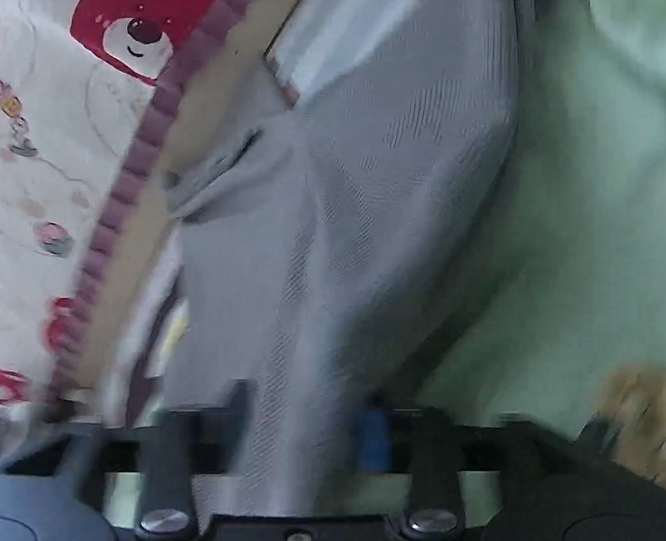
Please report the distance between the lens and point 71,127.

57.9 cm

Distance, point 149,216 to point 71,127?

20.3 cm

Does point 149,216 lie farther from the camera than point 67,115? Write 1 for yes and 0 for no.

1

